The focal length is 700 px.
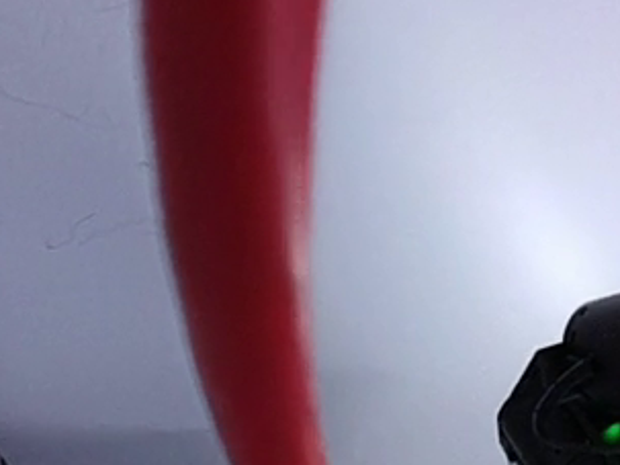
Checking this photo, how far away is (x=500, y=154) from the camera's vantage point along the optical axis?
587mm

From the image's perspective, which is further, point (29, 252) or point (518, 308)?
point (518, 308)

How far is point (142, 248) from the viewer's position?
50.0 centimetres

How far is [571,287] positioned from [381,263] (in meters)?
0.242

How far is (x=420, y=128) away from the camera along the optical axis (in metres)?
0.545

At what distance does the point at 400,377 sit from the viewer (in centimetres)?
65.7

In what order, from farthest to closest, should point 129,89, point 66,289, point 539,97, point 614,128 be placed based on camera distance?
point 614,128 > point 539,97 > point 66,289 > point 129,89

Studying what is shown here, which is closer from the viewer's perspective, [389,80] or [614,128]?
[389,80]

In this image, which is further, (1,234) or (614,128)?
(614,128)

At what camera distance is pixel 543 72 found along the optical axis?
56.6cm

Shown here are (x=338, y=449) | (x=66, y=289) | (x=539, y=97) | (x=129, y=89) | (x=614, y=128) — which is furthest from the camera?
(x=338, y=449)

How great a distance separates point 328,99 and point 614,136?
1.013 ft

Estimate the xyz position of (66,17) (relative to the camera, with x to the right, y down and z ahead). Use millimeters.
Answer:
(-155, -135, 410)

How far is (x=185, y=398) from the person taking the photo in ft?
1.878

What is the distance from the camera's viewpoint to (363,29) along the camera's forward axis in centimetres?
49.0

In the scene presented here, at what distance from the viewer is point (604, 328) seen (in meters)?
0.284

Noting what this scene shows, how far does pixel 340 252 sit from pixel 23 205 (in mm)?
253

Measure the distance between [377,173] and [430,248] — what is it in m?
0.097

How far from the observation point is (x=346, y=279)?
0.582 m

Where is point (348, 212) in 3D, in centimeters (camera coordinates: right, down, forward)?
(3.1, -1.6, 55.4)

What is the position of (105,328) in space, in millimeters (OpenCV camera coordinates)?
(-157, 73, 516)

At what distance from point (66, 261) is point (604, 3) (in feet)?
1.625

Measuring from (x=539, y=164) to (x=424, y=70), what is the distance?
16.0cm
